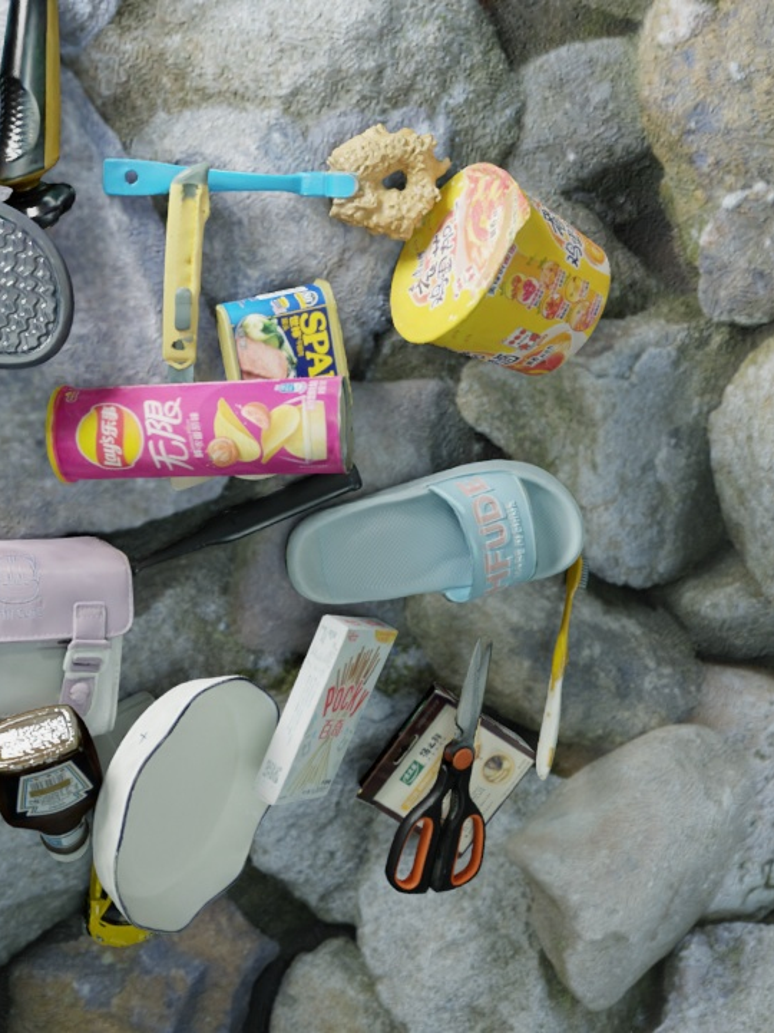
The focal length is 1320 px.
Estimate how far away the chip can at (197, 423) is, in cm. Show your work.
Opposite edges: (46, 435), (347, 425)
Actual size across the view ≈ 21.4 cm
Apparent size = √((347 − 46)² + (435 − 425)²) = 301 px
Distance = focal length × actual size / apparent size = 1320 × 21.4 / 301 = 93.8 cm
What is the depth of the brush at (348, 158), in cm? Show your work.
Opposite edges: (105, 160), (425, 215)
Actual size across the view ≈ 23.6 cm
Apparent size = √((425 − 105)² + (215 − 160)²) = 325 px
Distance = focal length × actual size / apparent size = 1320 × 23.6 / 325 = 95.9 cm
